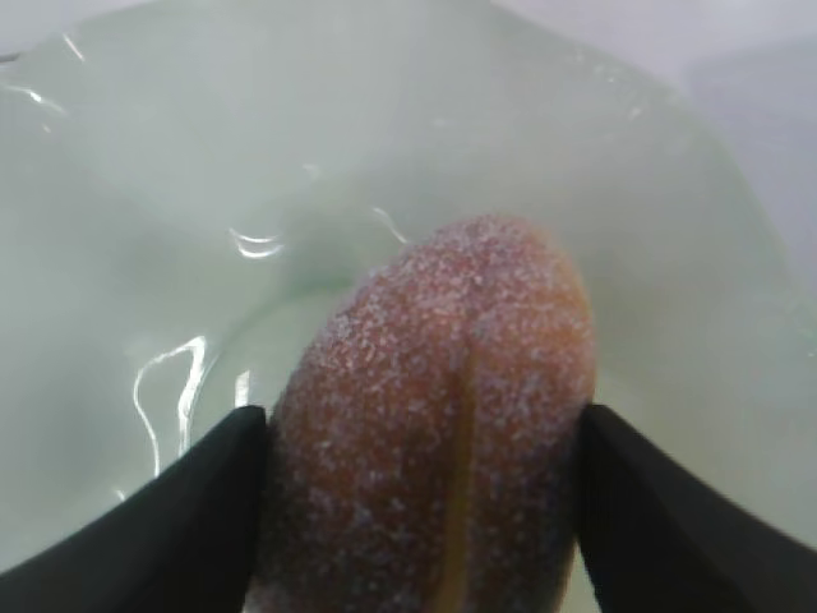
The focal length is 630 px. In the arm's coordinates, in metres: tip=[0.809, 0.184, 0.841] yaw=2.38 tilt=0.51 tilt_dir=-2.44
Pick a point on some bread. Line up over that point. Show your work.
Bread: at (421, 478)
Going straight down, the gripper lands at: (421, 450)
Error right in the image ≈ -0.002 m
Error up in the image ≈ -0.001 m
Image right, in the arm's axes = (cos(yaw), sin(yaw)) = (cos(2.38), sin(2.38)) = (-0.724, 0.690)
Image up, in the arm's axes = (-sin(yaw), cos(yaw)) = (-0.690, -0.724)
Move = error right × image right + error up × image up = -0.002 × (-0.724, 0.690) + (-0.001) × (-0.690, -0.724) = (0.002, -0.001) m
New position = tip + move = (0.809, 0.184) + (0.002, -0.001) = (0.811, 0.183) m
Length of the move = √(0.002² + (-0.001)²) = 0.002 m
Lined up already (within 0.02 m)? 0.002 < 0.02, so yes
